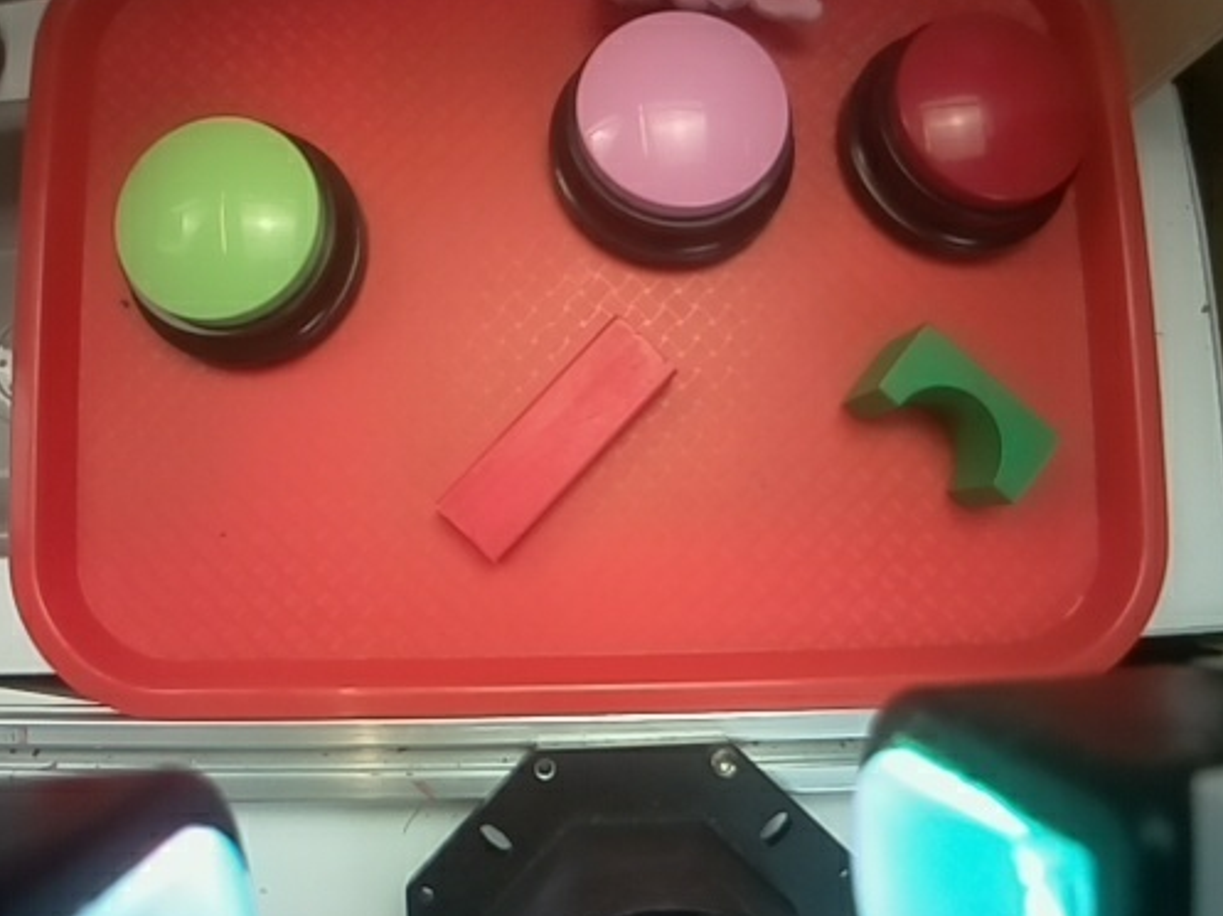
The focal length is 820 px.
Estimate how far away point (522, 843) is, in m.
0.264
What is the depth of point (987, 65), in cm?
26.8
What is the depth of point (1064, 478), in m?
0.299
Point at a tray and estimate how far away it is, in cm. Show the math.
Pixel: (87, 614)
Edge pixels: (18, 322), (1150, 322)
Size in pixels = 1150 - 18 = 1132 px
True size ≈ 41.1 cm
Distance from the camera = focal length × true size / size in pixels = 820 × 41.1 / 1132 = 29.8 cm
